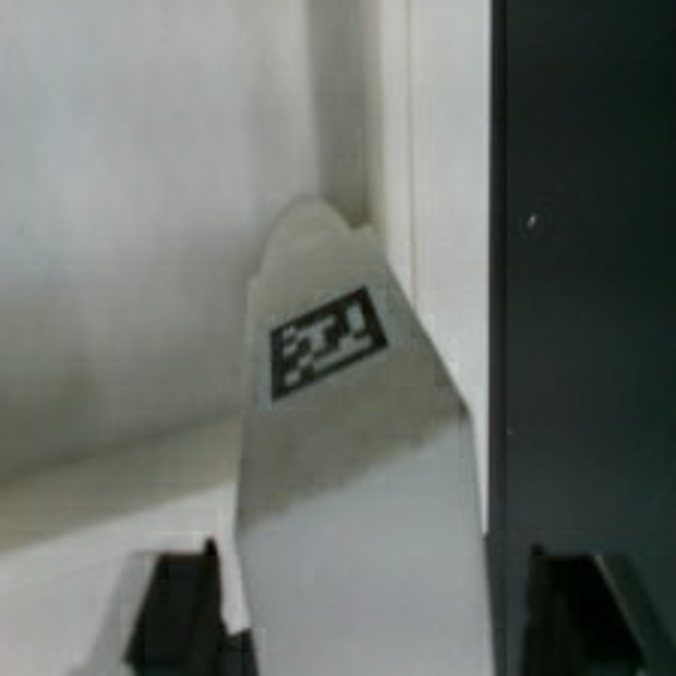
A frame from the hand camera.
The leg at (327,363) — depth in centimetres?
8
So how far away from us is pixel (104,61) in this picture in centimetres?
13
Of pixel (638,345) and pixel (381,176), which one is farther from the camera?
pixel (638,345)
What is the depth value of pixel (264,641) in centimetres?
6
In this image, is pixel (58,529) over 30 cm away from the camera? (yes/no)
no
